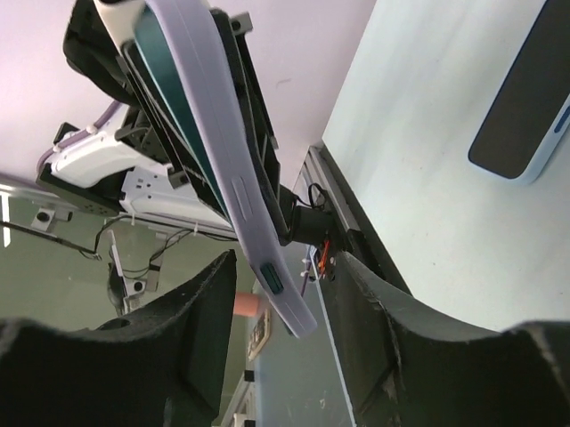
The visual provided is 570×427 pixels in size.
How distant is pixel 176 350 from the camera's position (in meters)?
0.068

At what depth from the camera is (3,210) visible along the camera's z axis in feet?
2.734

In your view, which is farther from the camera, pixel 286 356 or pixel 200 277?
pixel 286 356

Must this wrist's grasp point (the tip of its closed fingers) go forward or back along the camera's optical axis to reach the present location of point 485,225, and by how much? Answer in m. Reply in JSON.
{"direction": "forward", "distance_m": 0.142}

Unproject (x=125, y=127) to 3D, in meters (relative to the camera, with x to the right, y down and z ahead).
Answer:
(-0.162, -0.087, 0.343)

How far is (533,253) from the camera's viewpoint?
0.245 metres

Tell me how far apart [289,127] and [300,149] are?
0.063 metres

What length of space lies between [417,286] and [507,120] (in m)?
0.176

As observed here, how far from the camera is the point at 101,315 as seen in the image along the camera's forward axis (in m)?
1.010

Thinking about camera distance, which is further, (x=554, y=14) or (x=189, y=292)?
(x=554, y=14)

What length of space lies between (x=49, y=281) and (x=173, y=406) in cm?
108.7

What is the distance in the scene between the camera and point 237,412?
35.85 inches

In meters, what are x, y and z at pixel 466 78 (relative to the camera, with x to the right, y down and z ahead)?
(0.185, -0.143, 0.361)

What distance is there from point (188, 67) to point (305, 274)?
1.940 ft

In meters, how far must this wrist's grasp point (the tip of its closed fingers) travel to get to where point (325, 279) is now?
0.440

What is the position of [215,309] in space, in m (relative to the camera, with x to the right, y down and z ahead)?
(-0.022, 0.027, 0.102)

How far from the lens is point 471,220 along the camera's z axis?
1.011 feet

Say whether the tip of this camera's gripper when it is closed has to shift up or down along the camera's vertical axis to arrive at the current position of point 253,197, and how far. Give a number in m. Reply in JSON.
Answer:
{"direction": "up", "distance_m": 0.023}

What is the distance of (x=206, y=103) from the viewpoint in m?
0.100

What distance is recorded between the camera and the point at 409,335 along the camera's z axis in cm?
6.0

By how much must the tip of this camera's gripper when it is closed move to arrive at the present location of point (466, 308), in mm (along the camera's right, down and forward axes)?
(150, 61, 141)

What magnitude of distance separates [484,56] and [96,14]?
0.342 meters

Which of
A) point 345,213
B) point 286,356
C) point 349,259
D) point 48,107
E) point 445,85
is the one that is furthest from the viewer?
point 48,107

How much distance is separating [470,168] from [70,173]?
472 mm

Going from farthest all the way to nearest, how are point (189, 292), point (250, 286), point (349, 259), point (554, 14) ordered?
point (250, 286), point (554, 14), point (349, 259), point (189, 292)

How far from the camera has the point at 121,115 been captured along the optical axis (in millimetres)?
368

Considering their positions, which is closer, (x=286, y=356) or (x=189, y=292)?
(x=189, y=292)
